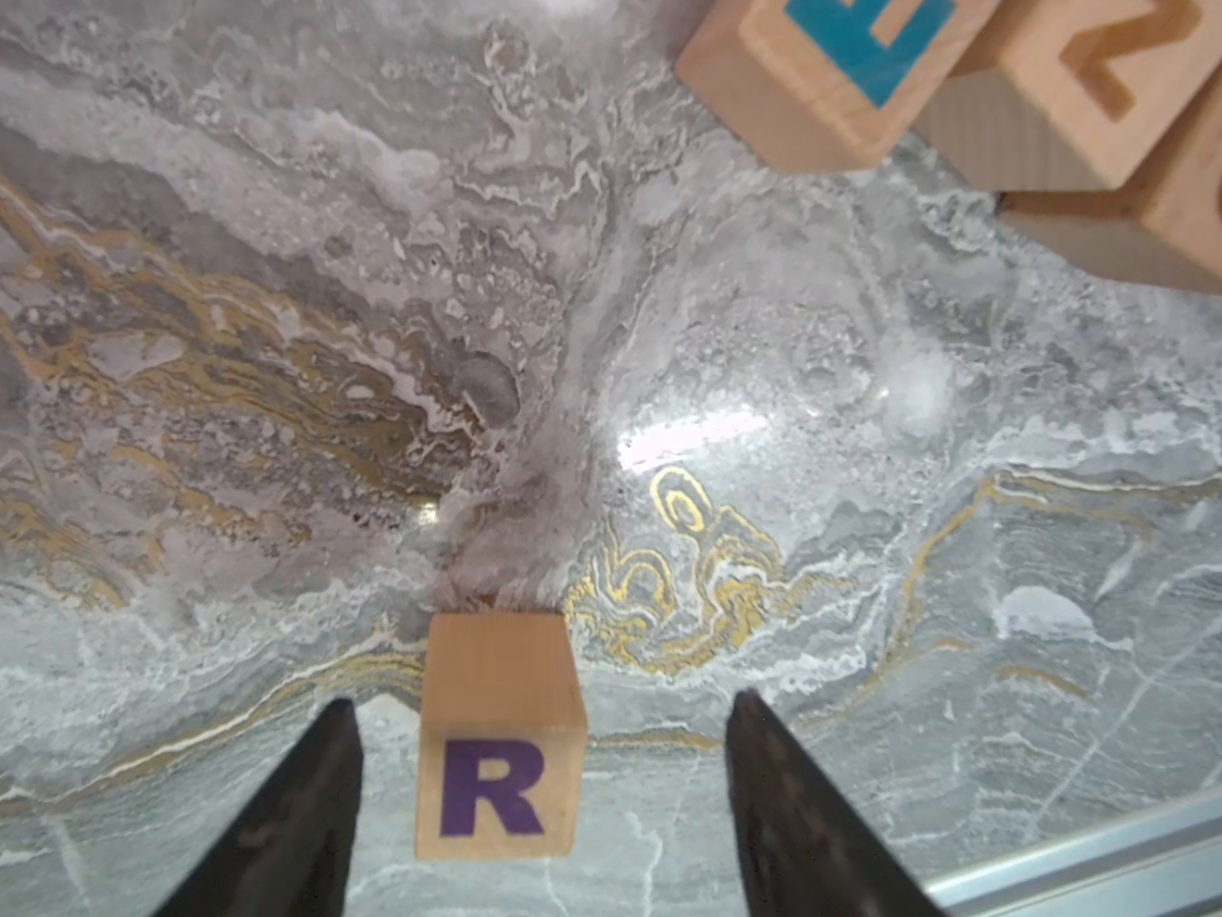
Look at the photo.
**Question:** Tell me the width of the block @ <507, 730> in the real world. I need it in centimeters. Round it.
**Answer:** about 3 cm

